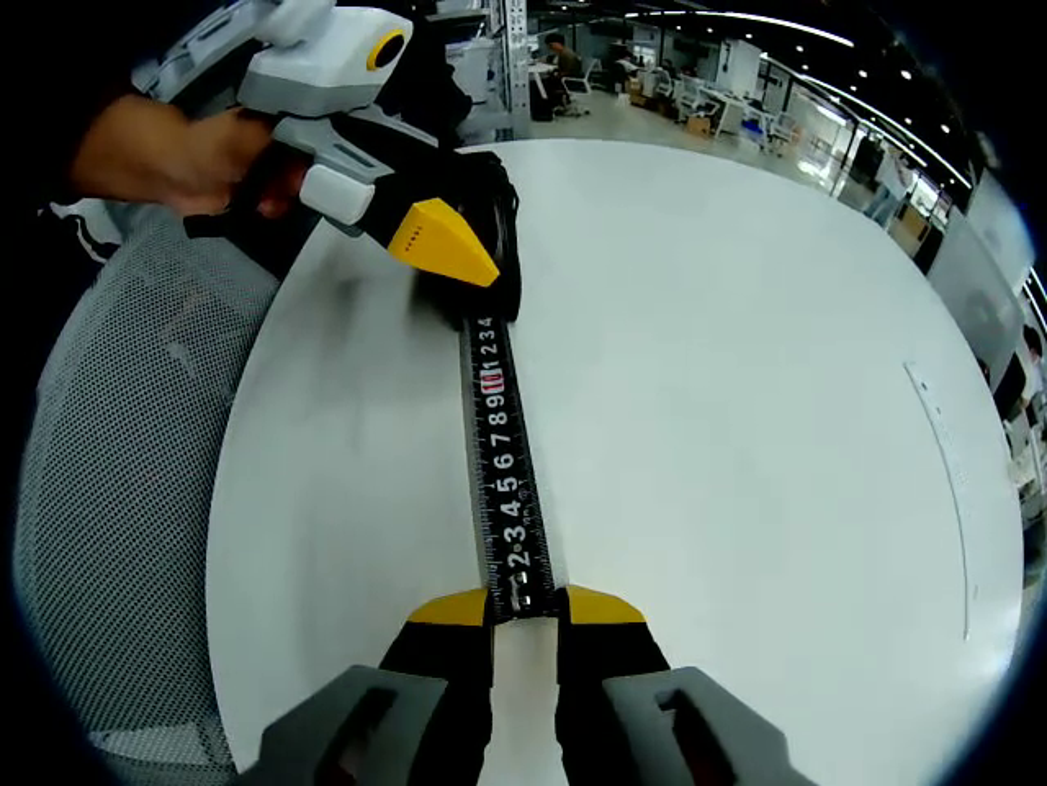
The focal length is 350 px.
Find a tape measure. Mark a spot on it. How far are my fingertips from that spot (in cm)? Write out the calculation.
Where the fingertips would meet: pixel (538, 574), depth ≈ 12.5 cm
Tape measure: pixel (521, 588), depth ≈ 10.5 cm
Ahead = object depth - fingertip depth = 10.5 - 12.5 = -2.0 cm
Right of the fingertips ≈ -0.7 cm
Down from the fingertips ≈ -0.5 cm
Straight-line distance = √(ahead² + right² + down²) = √((-2.0)² + (-0.7)² + (-0.5)²) = 2.2 cm
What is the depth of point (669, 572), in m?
0.125
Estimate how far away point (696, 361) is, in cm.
17.2
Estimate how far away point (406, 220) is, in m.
0.123
